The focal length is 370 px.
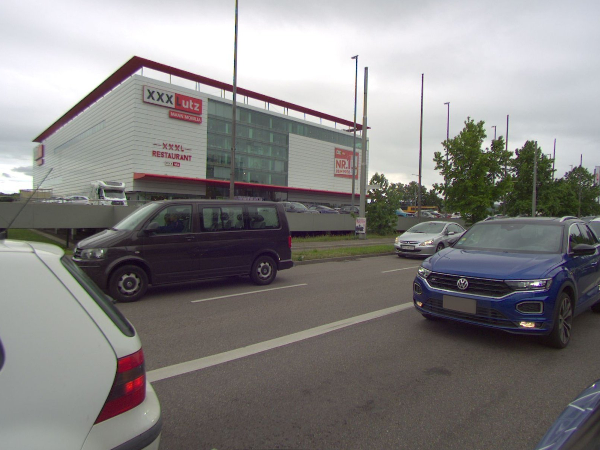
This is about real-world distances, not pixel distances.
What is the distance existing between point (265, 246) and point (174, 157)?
7152 cm

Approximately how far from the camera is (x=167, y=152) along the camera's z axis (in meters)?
73.3

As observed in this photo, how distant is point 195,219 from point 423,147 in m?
23.2

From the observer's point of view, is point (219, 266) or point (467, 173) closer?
point (219, 266)

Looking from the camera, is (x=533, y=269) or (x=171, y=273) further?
(x=171, y=273)

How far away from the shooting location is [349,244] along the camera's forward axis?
1810 centimetres

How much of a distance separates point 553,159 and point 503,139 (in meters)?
15.2

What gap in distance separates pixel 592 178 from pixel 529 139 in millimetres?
25923

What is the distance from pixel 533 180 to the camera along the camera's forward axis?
4557 cm

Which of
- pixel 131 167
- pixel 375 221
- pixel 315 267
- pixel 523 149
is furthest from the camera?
pixel 131 167

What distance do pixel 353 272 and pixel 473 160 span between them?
97.5 feet

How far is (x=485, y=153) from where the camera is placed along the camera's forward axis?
33892mm

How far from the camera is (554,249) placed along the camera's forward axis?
5.71 meters

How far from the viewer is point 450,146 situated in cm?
3575

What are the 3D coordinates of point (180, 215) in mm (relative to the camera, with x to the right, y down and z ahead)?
(-2613, -194, 7991)

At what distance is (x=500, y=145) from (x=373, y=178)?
15537 millimetres

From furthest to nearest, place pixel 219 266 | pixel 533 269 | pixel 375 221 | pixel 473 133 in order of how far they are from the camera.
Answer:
pixel 473 133, pixel 375 221, pixel 219 266, pixel 533 269

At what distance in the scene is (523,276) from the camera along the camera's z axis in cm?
445

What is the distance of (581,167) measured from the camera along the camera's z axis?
64.0 m

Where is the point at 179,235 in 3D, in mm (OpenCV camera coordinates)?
(-2436, 210, 7360)

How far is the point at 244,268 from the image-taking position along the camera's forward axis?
8317mm

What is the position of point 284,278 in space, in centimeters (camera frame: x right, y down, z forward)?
(-41, 131, 940)

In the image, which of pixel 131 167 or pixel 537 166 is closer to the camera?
pixel 537 166
